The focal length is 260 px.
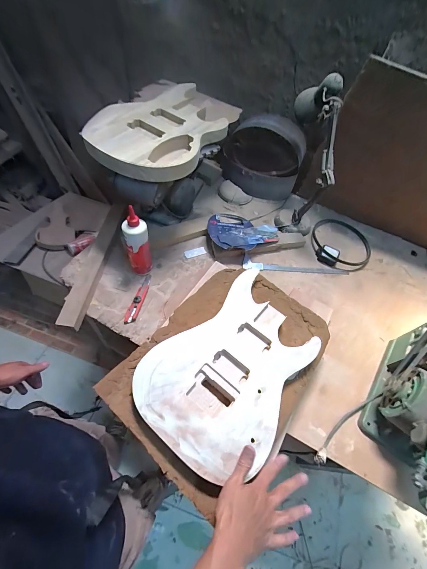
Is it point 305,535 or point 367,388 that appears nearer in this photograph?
point 367,388

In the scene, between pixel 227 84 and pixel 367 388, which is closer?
pixel 367 388

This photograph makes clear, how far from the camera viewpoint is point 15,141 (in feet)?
4.120

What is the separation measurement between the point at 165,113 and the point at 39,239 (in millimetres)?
903

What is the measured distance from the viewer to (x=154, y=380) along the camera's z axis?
51.5cm

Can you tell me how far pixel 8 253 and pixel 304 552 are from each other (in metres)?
1.802

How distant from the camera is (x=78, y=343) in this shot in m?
1.373

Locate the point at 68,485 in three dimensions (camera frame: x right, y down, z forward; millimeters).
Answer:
(-175, 244, 311)

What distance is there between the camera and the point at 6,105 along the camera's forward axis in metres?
1.170

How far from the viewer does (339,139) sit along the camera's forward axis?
874 mm

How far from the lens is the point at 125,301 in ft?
2.534

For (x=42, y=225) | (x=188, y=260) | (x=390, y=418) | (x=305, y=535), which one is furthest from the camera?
(x=42, y=225)

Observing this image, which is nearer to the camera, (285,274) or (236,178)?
(285,274)

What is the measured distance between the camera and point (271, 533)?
382 mm

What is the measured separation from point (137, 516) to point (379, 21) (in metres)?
1.420

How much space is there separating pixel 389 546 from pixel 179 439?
1263 mm

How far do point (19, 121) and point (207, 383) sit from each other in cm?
147.1

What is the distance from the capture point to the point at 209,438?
0.465 meters

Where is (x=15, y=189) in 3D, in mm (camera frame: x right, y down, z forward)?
(-1157, -556, 1553)

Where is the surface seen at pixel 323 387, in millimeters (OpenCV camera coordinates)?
(303, 285, 689)

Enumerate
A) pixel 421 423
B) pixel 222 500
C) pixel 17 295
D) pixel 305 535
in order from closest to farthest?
1. pixel 222 500
2. pixel 421 423
3. pixel 305 535
4. pixel 17 295

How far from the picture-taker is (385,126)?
785 mm

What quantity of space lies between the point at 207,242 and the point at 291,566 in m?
1.316
